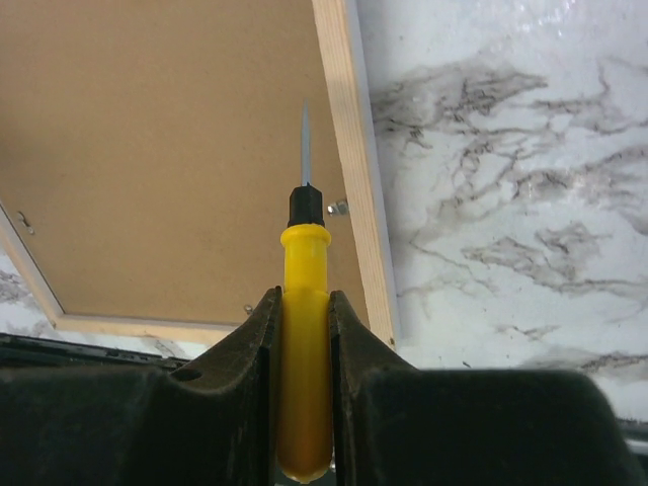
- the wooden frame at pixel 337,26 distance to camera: 18.4 centimeters
